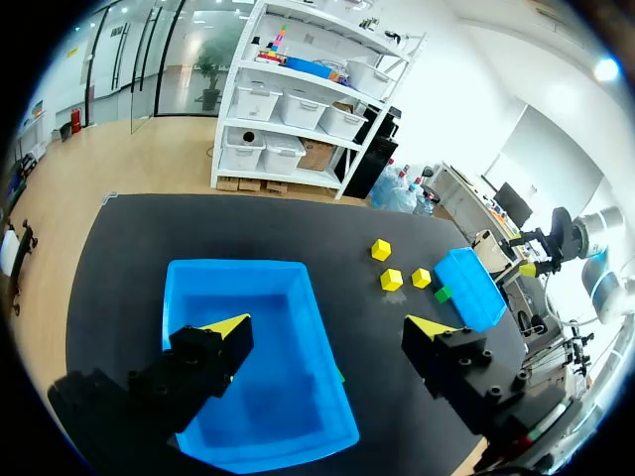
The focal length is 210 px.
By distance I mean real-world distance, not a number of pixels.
How far are the point at <475, 281> and the point at <252, 257> from each other?
Answer: Somewhere around 0.617 meters.
What's the depth to the point at <252, 257>?
Answer: I'd estimate 0.323 meters.
Say which is nearer to the lens: the point at <403, 187> or the point at <202, 116>.
Answer: The point at <403, 187>.
